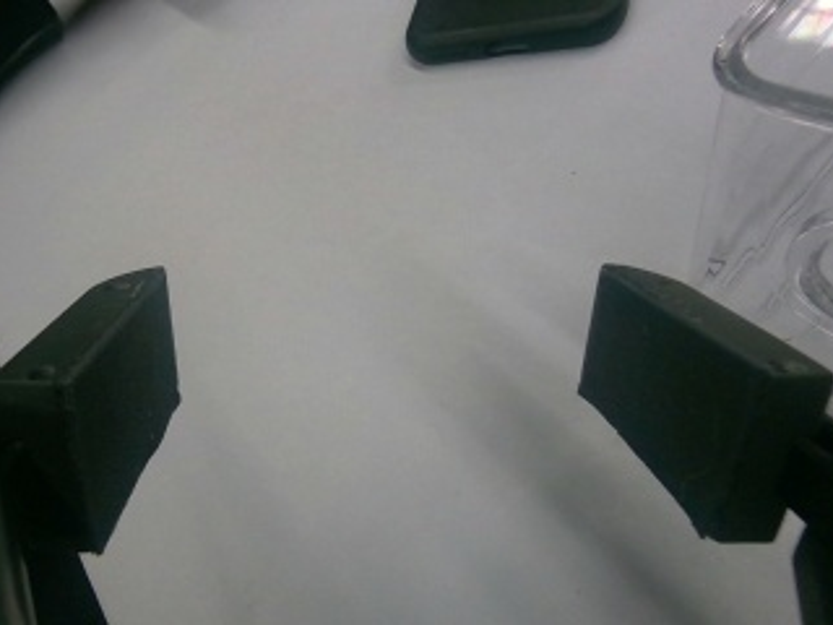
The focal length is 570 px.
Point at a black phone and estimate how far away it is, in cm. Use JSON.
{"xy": [462, 29], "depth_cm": 20.5}
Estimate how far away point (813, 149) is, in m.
0.14
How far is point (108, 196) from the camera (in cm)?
26.0
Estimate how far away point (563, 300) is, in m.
0.15
